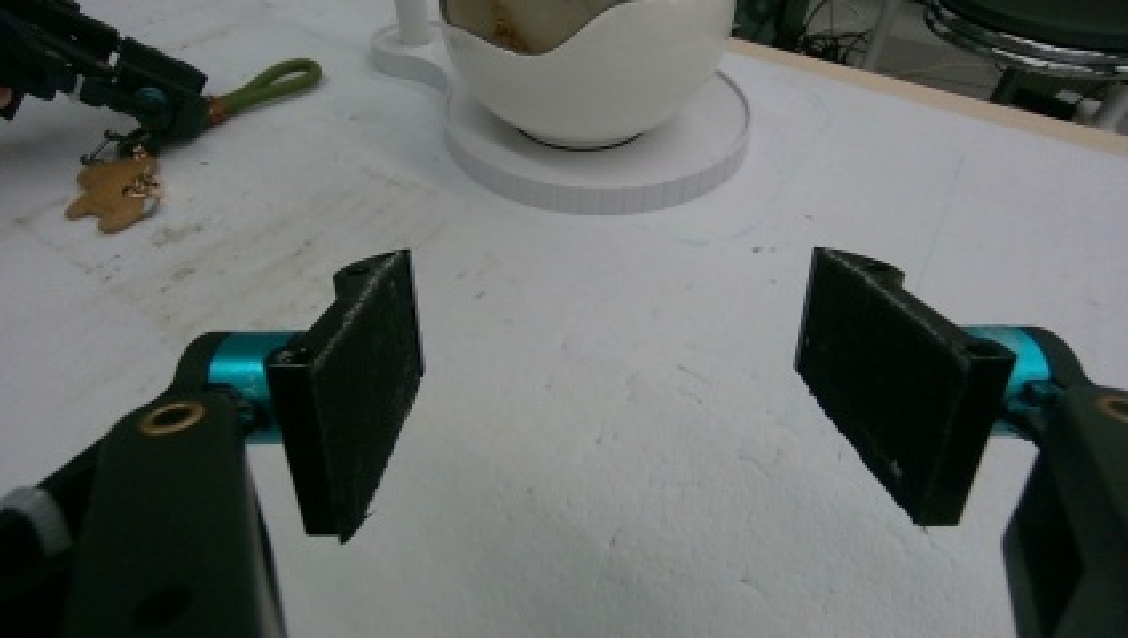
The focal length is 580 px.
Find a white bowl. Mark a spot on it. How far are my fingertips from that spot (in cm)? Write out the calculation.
Where the fingertips would meet: pixel (609, 352), depth ≈ 11.2 cm
White bowl: pixel (586, 94), depth ≈ 23.8 cm
Forward = object depth − fingertip depth = 23.8 − 11.2 = 12.6 cm
Right of the fingertips ≈ 0.1 cm
Down from the fingertips ≈ -9.9 cm
Distance = √(forward² + right² + down²) = √(12.6² + 0.1² + (-9.9)²) = 16.0 cm
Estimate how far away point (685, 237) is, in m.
0.259
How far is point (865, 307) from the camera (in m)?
0.094
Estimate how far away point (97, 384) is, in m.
0.203
